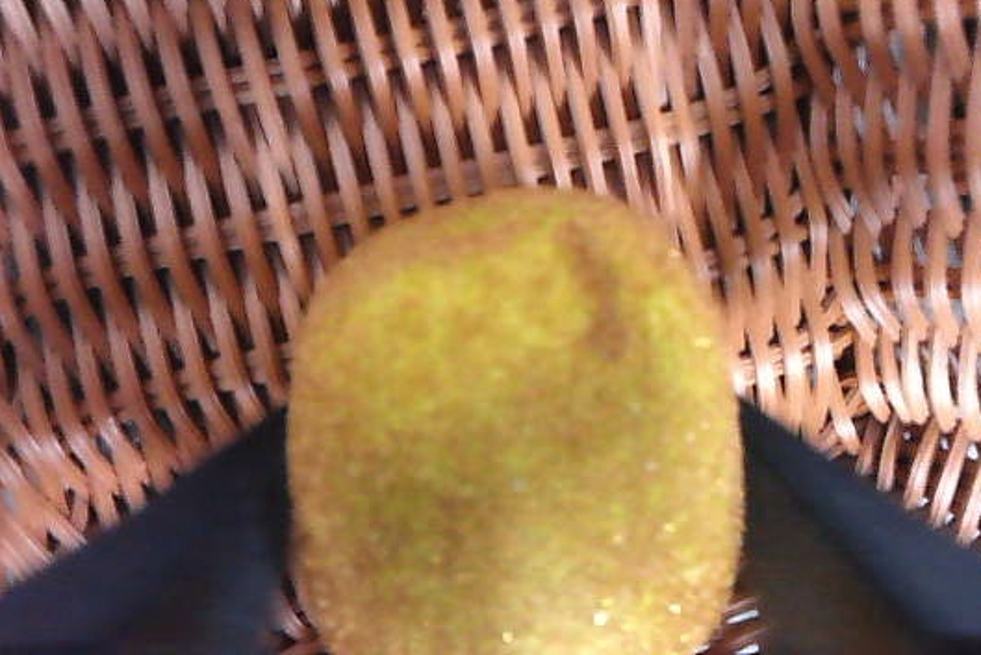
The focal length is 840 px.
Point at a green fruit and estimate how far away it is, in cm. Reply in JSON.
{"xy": [516, 455], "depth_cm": 8.8}
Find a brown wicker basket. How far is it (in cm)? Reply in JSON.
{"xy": [776, 4], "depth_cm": 12.7}
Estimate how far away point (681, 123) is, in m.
0.133
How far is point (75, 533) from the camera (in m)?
0.136
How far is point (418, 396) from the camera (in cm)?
8.9
